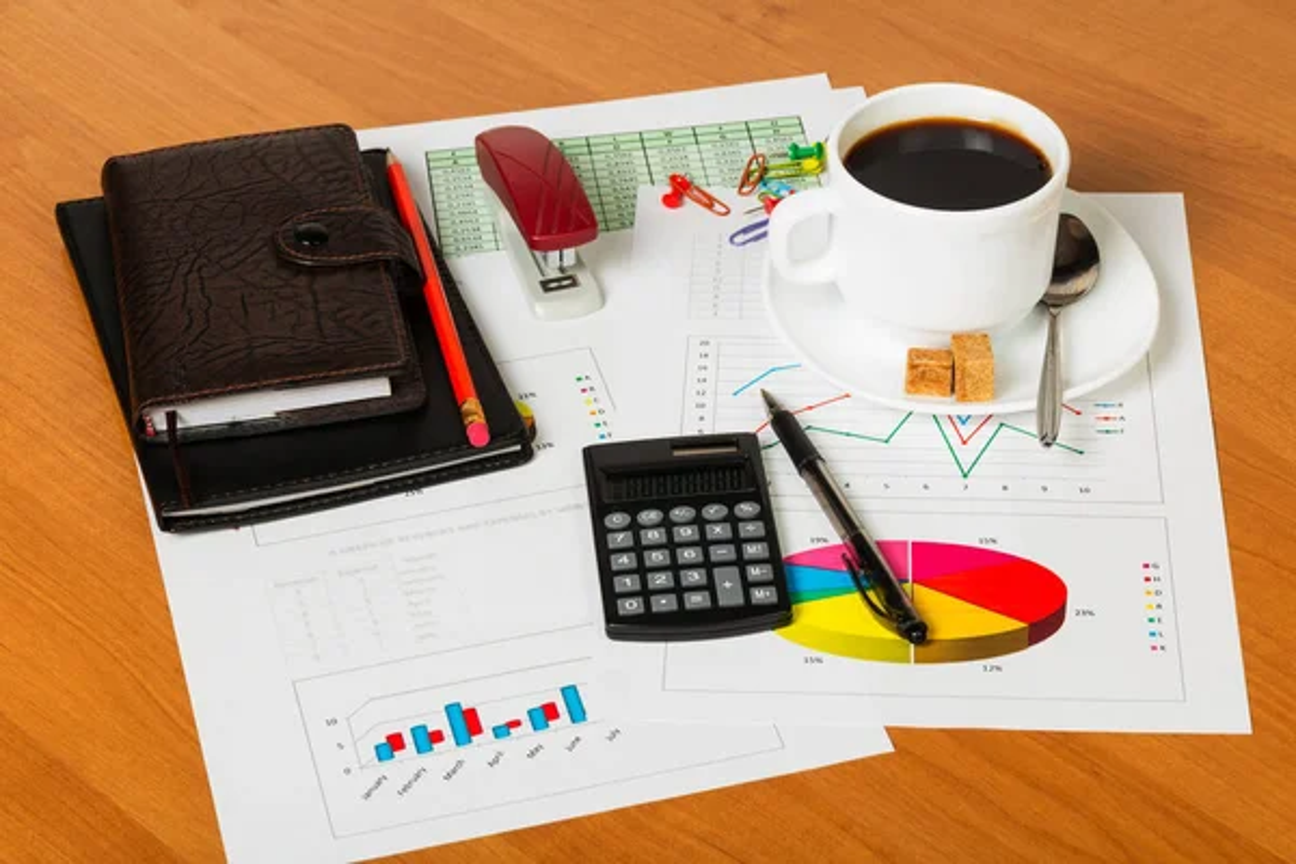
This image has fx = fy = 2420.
Operator: What's the z-distance of the surface at column 1, row 387 from the camera?
Options: 57.5 cm | 91.7 cm
Robot: 91.7 cm
Operator: What's the z-distance of the printed spreadsheet paper near column 960, row 521 from the camera?
Options: 85.4 cm | 227.0 cm | 139.2 cm
Robot: 85.4 cm
Operator: What's the z-distance of the white coffee cup near column 923, row 240 from the camera?
Options: 84.8 cm | 59.5 cm | 120.8 cm | 172.3 cm
Robot: 84.8 cm
Operator: What's the z-distance of the black notebook near column 307, row 450 from the camera?
Options: 175.8 cm | 20.7 cm | 42.3 cm | 86.2 cm
Robot: 86.2 cm
Operator: What's the z-distance of the black pen near column 847, row 530 from the camera?
Options: 84.1 cm | 46.2 cm | 153.3 cm | 279.4 cm
Robot: 84.1 cm
